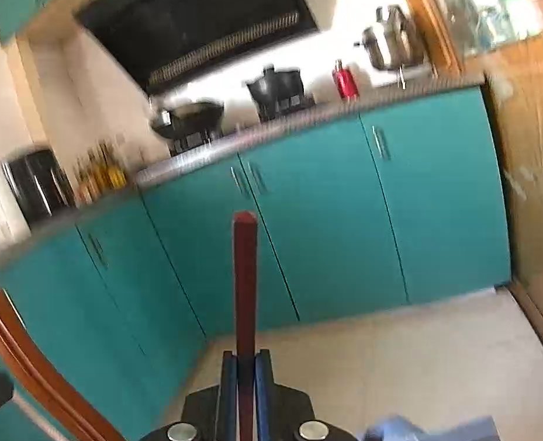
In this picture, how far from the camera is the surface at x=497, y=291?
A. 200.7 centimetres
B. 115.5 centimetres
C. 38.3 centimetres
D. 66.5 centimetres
B.
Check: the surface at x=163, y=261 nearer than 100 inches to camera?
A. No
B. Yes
B.
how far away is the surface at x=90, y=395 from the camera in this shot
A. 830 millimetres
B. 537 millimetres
A.
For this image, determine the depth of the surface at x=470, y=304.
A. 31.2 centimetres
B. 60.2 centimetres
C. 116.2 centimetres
C.
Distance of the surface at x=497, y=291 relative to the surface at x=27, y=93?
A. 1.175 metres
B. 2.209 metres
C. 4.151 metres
B.
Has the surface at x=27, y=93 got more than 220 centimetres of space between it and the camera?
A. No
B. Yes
A.
